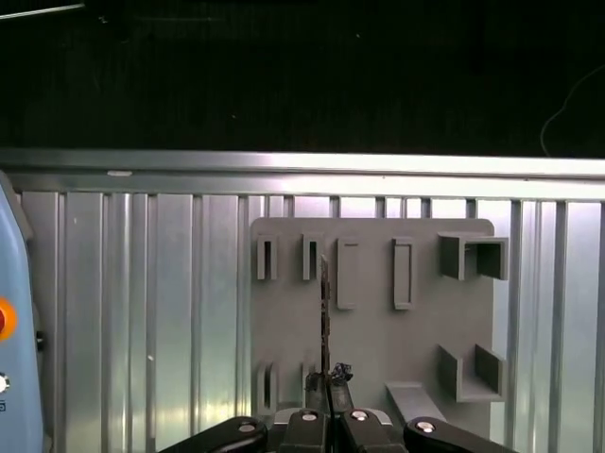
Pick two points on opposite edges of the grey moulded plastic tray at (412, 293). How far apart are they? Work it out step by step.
Actual span: about 20.5 cm
Opposite edges: (252, 325), (492, 327)
Apparent span = sqrt((492 - 252)^2 + (327 - 325)^2) = 240 px
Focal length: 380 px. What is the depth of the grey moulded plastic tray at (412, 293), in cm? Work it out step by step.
Depth = focal length * actual span / apparent span = 380 * 20.5 / 240 = 32.5 cm
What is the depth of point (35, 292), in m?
0.321
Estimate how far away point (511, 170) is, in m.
0.320
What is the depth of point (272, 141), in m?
1.074
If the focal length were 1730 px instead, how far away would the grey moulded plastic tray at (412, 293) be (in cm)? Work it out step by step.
Depth = focal length * actual span / apparent span = 1730 * 20.5 / 240 = 147.8 cm
